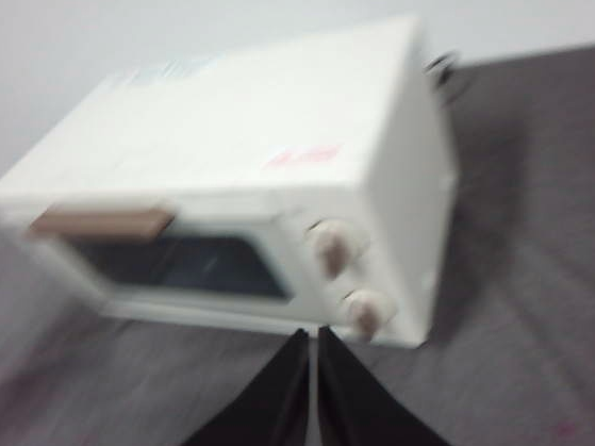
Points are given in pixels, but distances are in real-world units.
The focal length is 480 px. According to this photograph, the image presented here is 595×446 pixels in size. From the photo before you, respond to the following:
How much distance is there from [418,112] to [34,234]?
1.050ft

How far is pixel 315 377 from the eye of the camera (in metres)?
0.417

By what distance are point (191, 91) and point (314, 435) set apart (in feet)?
1.018

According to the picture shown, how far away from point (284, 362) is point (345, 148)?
0.644 feet

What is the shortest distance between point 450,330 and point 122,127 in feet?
1.093

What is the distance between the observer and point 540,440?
1.058 ft

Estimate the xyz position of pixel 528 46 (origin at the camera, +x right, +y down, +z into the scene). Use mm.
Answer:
(310, -237, 642)

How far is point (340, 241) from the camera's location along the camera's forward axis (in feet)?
0.961

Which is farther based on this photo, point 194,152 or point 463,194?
point 463,194

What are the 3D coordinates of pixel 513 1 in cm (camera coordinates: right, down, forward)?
(27.4, -28.1, 60.7)

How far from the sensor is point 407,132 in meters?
0.329

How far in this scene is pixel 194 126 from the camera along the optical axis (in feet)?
1.232

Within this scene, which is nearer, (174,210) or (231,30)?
(174,210)

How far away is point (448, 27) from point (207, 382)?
55.2 cm

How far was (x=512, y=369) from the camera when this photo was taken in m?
0.362

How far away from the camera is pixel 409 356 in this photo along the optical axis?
0.401 m

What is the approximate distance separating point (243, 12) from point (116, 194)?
486mm

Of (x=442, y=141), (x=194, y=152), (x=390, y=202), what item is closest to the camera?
(x=390, y=202)

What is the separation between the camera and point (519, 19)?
2.037ft

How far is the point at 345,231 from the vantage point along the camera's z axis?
0.953ft

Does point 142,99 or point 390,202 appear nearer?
point 390,202

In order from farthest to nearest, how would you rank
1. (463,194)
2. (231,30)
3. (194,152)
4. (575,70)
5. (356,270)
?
(231,30) → (575,70) → (463,194) → (194,152) → (356,270)

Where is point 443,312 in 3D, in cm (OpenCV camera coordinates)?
(12.8, 7.9, 41.8)
